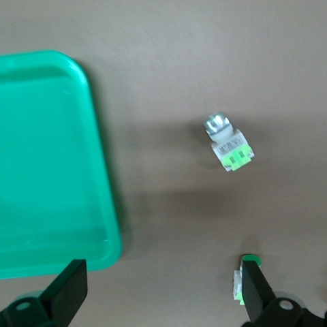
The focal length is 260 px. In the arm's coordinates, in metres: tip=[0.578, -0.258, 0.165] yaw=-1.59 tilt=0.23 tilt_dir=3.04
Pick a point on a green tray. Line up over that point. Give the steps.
Green tray: at (30, 163)
Going straight down, the gripper lands at: (176, 173)
Error right in the image ≈ -0.182 m
Error up in the image ≈ 0.014 m
Image right, in the arm's axes = (cos(yaw), sin(yaw)) = (cos(-1.59), sin(-1.59)) = (-0.019, -1.000)
Image up, in the arm's axes = (-sin(yaw), cos(yaw)) = (1.000, -0.019)
Move = error right × image right + error up × image up = -0.182 × (-0.019, -1.000) + 0.014 × (1.000, -0.019) = (0.017, 0.182) m
New position = tip + move = (0.578, -0.258) + (0.017, 0.182) = (0.595, -0.076) m
Distance to move = √(0.017² + 0.182²) = 0.183 m
Lined up before the move (within 0.02 m)? 0.183 ≥ 0.02, so no
